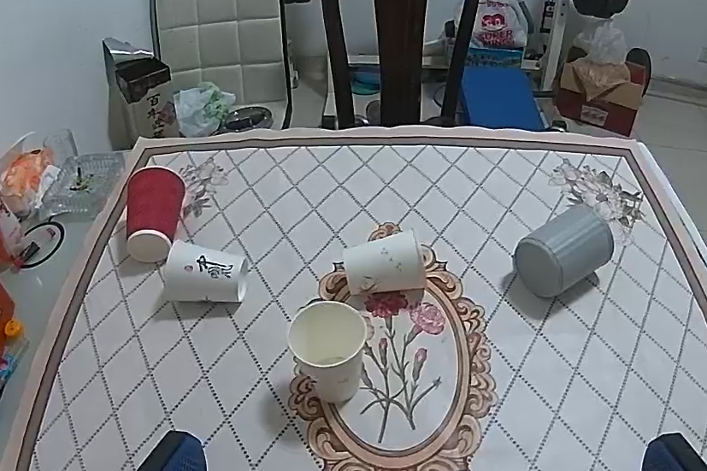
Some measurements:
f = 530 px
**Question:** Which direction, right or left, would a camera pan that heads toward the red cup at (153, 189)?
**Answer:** left

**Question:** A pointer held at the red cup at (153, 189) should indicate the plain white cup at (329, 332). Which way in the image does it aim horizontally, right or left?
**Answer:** right

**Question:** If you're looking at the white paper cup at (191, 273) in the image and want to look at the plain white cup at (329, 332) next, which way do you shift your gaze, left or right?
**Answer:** right

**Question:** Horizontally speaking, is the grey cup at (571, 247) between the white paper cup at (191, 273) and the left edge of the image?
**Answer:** no

